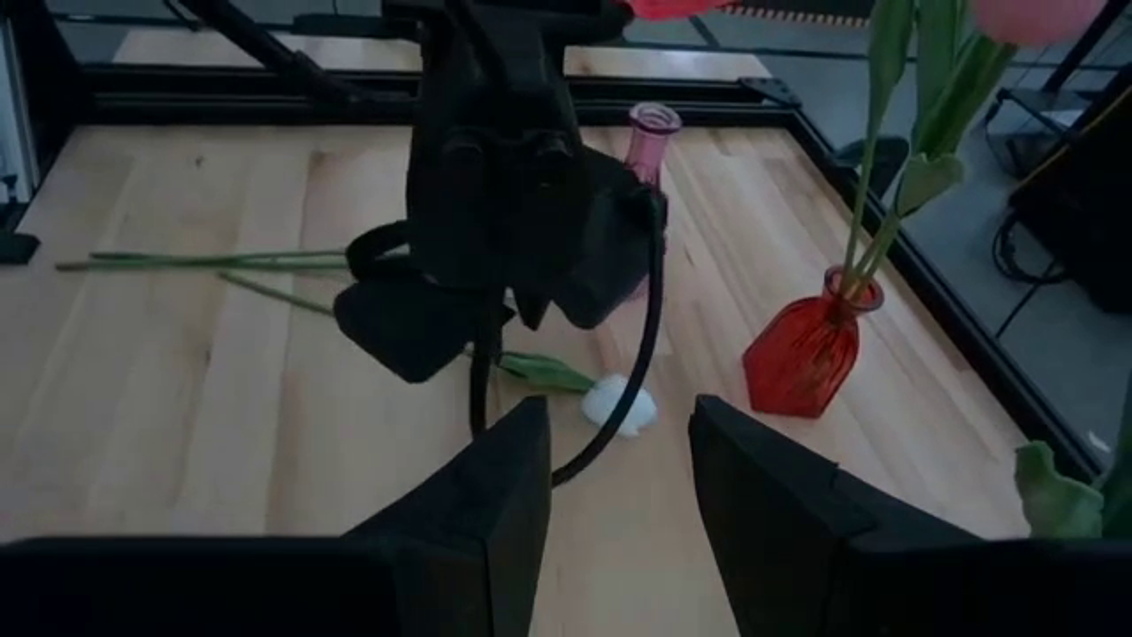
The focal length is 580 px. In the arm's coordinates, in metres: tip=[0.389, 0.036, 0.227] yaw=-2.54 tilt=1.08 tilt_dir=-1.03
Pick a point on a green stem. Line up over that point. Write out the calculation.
Green stem: at (230, 276)
Where the gripper would land: below the image
Error right in the image ≈ -0.237 m
Error up in the image ≈ 0.238 m
Image right, in the arm's axes = (cos(yaw), sin(yaw)) = (cos(-2.54), sin(-2.54)) = (-0.824, -0.566)
Image up, in the arm's axes = (-sin(yaw), cos(yaw)) = (0.566, -0.824)
Move = error right * image right + error up * image up = -0.237 * (-0.824, -0.566) + 0.238 * (0.566, -0.824) = (0.330, -0.062) m
New position = tip + move = (0.389, 0.036) + (0.330, -0.062) = (0.719, -0.026) m
Length of the move = sqrt(0.330^2 + (-0.062)^2) = 0.336 m
Lined up already (within 0.02 m)? 0.336 >= 0.02, so no
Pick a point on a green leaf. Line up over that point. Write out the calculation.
Green leaf: at (933, 176)
Where the gripper would land: below the image
Error right in the image ≈ 0.129 m
Error up in the image ≈ 0.125 m
Image right, in the arm's axes = (cos(yaw), sin(yaw)) = (cos(-2.54), sin(-2.54)) = (-0.824, -0.566)
Image up, in the arm's axes = (-sin(yaw), cos(yaw)) = (0.566, -0.824)
Move = error right * image right + error up * image up = 0.129 * (-0.824, -0.566) + 0.125 * (0.566, -0.824) = (-0.036, -0.176) m
New position = tip + move = (0.389, 0.036) + (-0.036, -0.176) = (0.353, -0.140) m
Length of the move = sqrt((-0.036)^2 + (-0.176)^2) = 0.180 m
Lined up already (within 0.02 m)? 0.180 >= 0.02, so no
